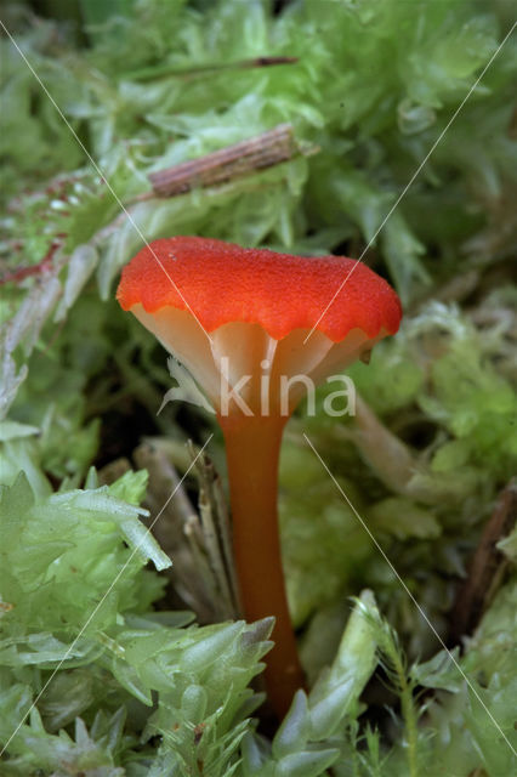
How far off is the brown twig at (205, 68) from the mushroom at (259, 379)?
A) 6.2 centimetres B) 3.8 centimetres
B)
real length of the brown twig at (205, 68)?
1.5 centimetres
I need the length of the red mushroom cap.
1.6 centimetres
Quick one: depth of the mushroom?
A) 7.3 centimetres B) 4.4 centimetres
A)
